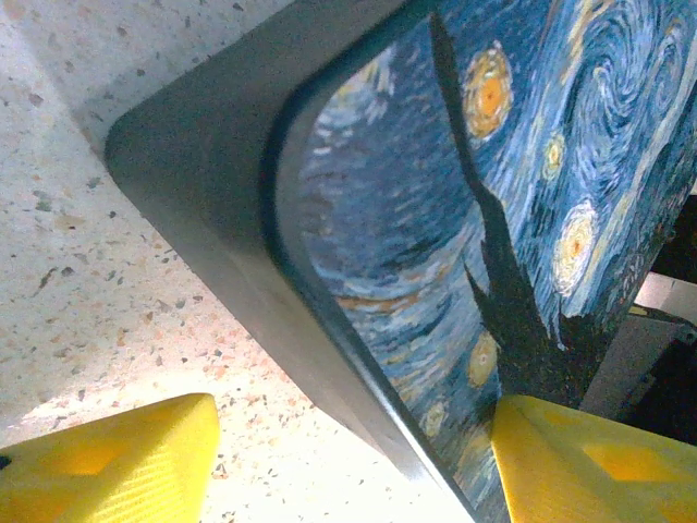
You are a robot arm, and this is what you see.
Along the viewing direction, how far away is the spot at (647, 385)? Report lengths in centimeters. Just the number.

17.3

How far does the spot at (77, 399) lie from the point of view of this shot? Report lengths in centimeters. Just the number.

10.3

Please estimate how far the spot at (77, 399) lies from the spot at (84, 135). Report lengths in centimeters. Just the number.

6.3

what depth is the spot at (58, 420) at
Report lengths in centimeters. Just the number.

10.1

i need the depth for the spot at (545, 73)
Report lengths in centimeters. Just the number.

7.0

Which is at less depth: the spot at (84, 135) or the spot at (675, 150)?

spot at (84, 135)

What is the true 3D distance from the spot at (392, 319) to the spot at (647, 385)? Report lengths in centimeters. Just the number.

16.9

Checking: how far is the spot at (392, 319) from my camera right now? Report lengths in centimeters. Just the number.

6.0

